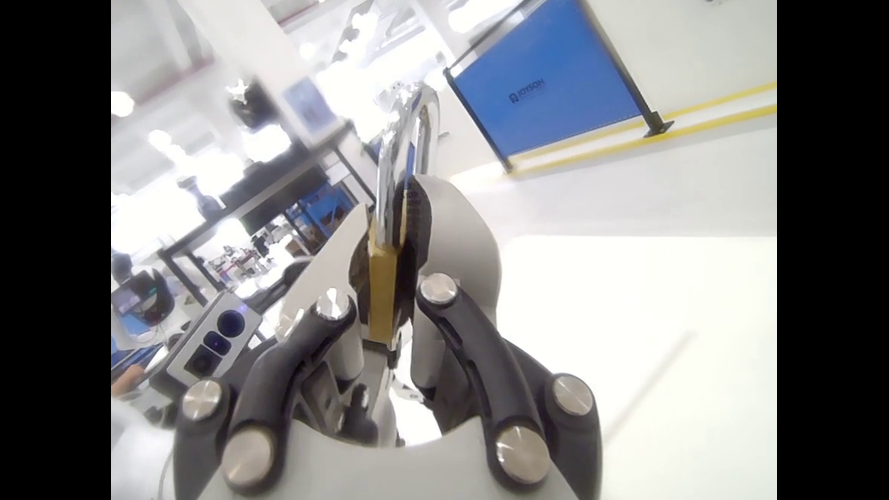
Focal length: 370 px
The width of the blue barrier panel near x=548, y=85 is 0.9m.
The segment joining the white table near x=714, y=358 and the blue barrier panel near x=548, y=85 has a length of 2.5m.
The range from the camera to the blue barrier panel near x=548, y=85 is 2.5m.
